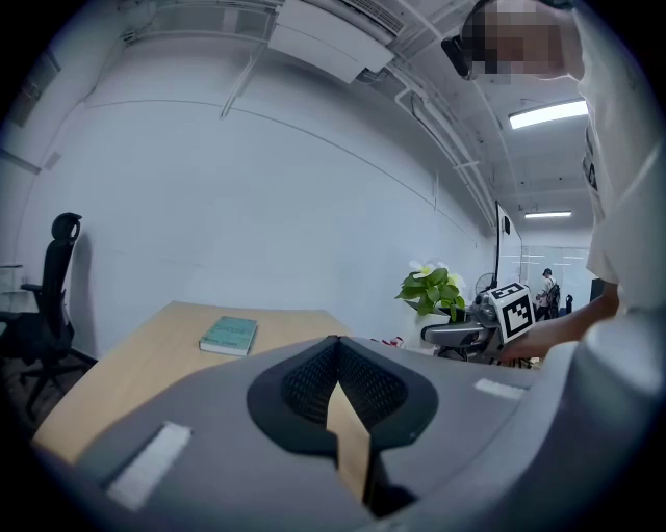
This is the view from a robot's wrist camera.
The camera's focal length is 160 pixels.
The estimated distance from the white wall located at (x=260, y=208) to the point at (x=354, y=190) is 76 centimeters.
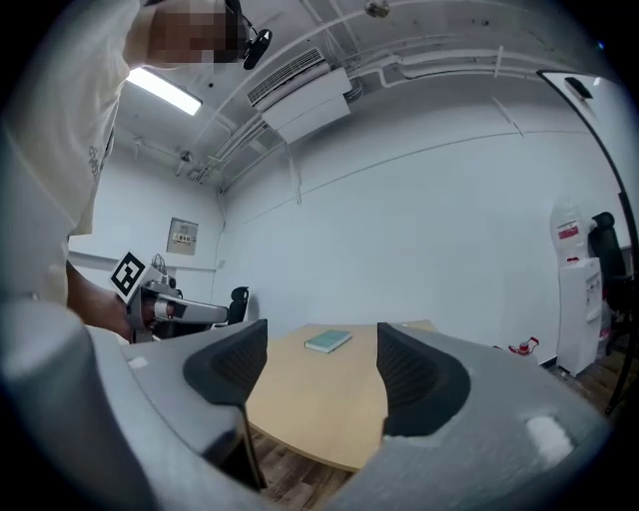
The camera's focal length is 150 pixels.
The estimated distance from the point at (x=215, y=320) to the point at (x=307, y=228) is 137 centimeters.
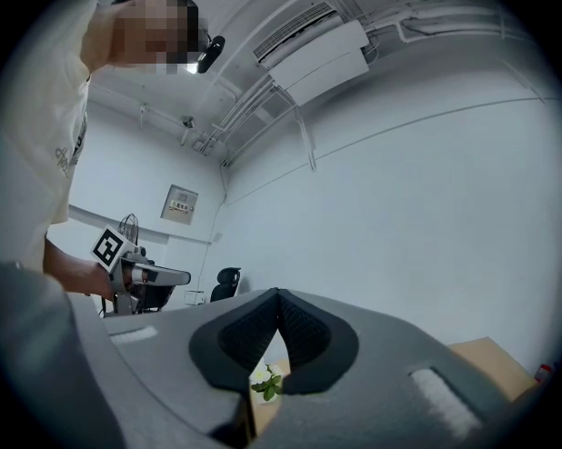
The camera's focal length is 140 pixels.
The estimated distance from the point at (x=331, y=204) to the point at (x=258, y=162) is 131 centimeters.
